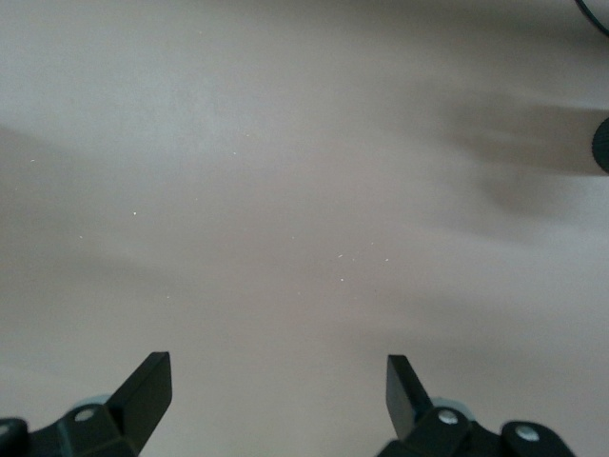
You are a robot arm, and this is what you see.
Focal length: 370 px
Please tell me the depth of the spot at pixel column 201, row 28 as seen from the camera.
around 56.5 centimeters

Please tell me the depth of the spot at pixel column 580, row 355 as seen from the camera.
around 58.3 centimeters

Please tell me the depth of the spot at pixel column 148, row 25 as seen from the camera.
around 56.9 centimeters

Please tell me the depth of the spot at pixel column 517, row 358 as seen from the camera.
around 59.0 centimeters

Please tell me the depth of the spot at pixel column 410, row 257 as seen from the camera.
around 58.3 centimeters

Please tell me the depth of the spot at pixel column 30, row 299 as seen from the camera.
around 62.9 centimeters

